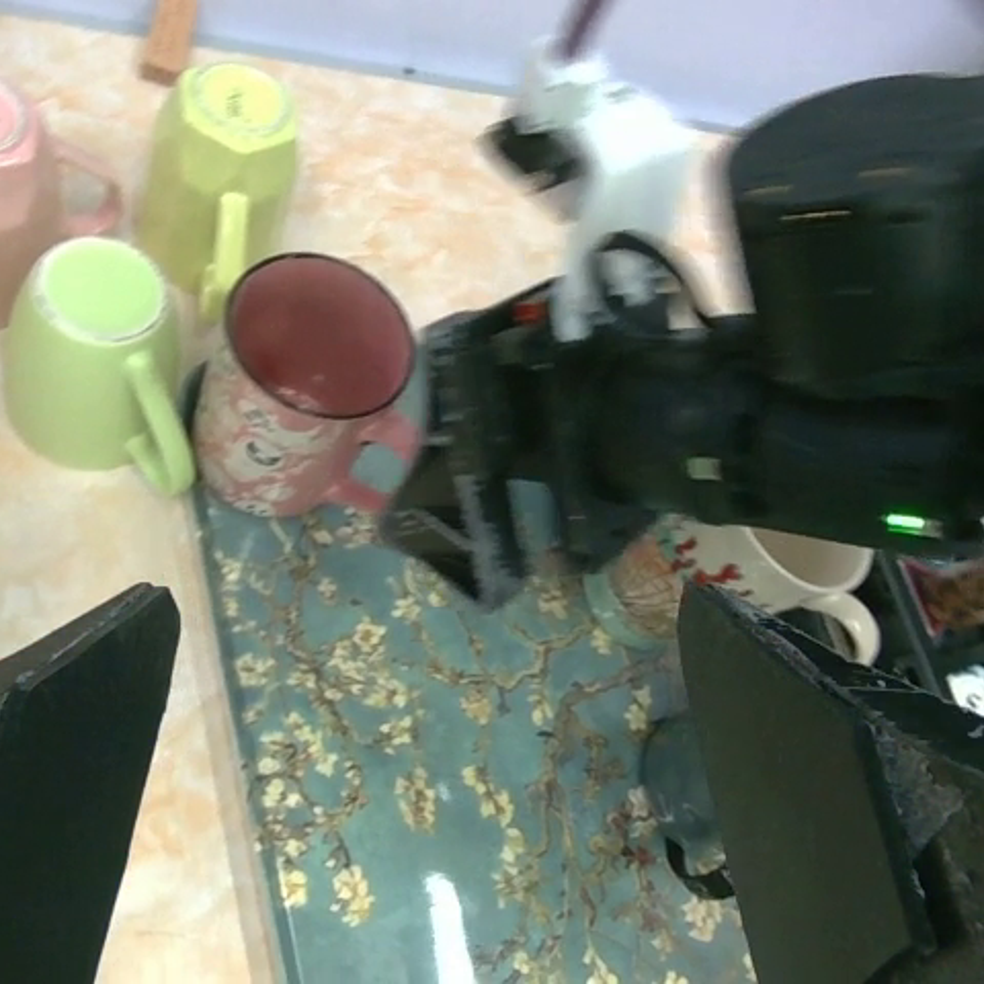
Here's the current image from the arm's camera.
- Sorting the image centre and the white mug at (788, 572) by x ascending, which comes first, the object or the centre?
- the centre
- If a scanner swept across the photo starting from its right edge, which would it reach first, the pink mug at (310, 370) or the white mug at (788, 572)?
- the white mug
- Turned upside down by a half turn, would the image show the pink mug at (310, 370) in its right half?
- yes
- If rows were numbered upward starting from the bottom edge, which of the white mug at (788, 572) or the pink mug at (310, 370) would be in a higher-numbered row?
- the pink mug
